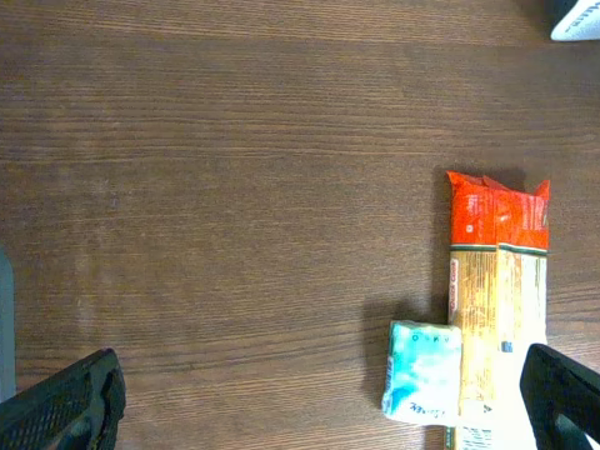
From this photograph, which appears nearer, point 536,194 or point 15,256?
point 15,256

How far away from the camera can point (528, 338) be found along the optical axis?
0.31 metres

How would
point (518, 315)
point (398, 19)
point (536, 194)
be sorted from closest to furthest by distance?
point (518, 315), point (536, 194), point (398, 19)

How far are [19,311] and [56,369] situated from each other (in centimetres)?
5.0

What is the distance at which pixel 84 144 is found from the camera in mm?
326

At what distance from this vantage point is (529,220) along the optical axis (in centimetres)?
32.2

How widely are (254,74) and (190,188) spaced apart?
0.11m

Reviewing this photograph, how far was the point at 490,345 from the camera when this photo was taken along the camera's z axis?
1.015 ft

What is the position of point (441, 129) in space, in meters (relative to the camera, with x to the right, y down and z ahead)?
(0.130, -0.088, 0.364)

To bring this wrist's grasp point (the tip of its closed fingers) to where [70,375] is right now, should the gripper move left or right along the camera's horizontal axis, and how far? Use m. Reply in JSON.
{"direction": "left", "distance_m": 0.051}

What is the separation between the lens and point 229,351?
12.62 inches

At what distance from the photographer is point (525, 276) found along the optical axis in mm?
315

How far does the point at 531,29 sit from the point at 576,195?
0.562 ft

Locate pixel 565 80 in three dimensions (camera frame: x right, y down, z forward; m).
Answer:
(0.265, -0.144, 0.386)

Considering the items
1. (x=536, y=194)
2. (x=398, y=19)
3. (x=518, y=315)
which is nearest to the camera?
(x=518, y=315)

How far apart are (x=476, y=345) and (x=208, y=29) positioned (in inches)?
13.49

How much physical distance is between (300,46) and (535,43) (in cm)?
23.6

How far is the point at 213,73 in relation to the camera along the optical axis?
345 millimetres

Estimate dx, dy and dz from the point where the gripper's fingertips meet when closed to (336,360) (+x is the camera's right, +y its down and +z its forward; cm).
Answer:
(2.5, 7.7, 23.4)

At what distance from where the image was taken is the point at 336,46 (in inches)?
14.21

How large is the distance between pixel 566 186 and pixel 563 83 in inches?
4.15

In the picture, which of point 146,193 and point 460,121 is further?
point 460,121

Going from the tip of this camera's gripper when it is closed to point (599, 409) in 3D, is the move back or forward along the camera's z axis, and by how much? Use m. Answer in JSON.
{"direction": "back", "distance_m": 0.031}

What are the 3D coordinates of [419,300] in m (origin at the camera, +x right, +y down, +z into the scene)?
(0.103, 0.065, 0.343)

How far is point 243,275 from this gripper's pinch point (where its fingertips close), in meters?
0.24

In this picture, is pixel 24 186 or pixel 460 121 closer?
pixel 24 186

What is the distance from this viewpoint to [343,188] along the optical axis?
13.64 inches
